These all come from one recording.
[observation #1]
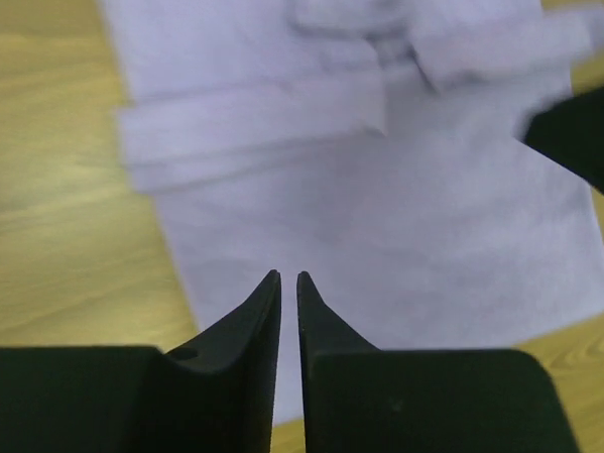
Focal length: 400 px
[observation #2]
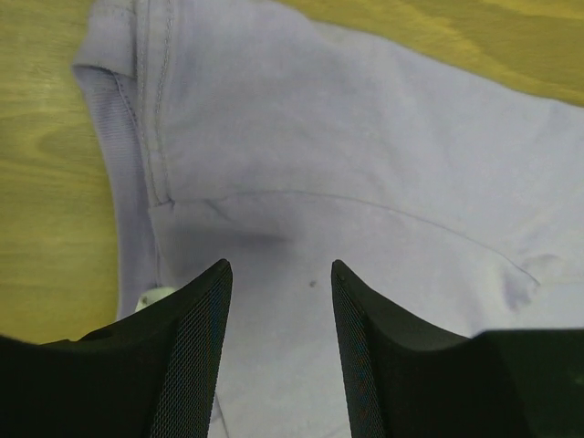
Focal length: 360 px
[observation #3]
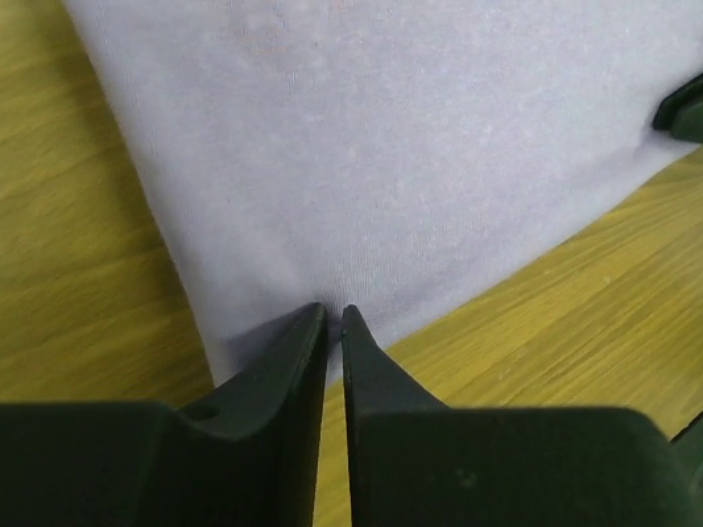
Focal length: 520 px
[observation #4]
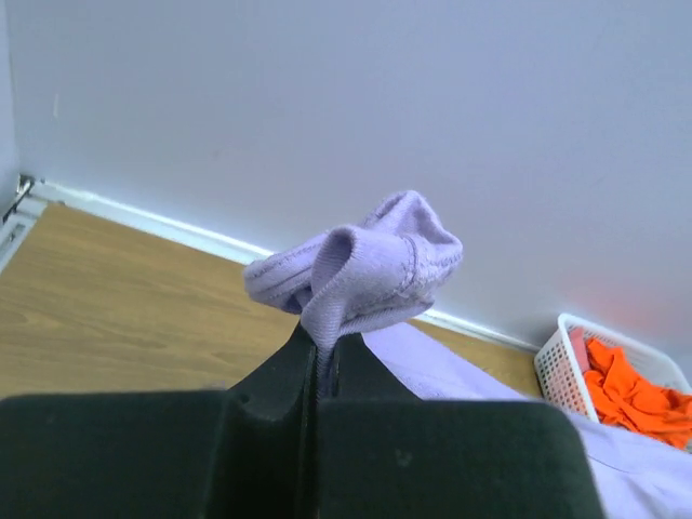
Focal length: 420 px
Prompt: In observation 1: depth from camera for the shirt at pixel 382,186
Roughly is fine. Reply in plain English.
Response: Roughly 0.22 metres.

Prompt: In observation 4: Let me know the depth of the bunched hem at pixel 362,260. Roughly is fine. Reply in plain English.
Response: Looks like 0.11 metres.

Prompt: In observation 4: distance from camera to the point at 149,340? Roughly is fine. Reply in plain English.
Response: It's 0.47 metres away.

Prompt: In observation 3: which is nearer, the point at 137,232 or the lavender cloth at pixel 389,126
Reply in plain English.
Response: Should be the point at 137,232.

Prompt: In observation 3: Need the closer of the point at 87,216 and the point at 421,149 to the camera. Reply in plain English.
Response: The point at 87,216 is closer to the camera.

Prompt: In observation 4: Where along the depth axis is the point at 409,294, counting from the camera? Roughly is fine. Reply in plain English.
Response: Its depth is about 0.12 metres.

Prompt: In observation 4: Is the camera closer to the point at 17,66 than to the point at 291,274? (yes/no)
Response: No

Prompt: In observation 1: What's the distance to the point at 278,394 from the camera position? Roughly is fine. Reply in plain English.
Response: About 0.11 metres.

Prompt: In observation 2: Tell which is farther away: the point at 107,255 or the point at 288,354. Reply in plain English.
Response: Looks like the point at 288,354.

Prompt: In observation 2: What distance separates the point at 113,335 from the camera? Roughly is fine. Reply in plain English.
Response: I'd say 0.07 metres.

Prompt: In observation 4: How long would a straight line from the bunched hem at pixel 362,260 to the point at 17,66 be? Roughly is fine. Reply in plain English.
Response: The distance is about 0.51 metres.

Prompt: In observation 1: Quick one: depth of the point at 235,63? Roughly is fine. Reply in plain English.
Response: 0.20 metres or so.

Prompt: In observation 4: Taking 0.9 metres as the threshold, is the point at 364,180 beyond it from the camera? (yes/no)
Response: No

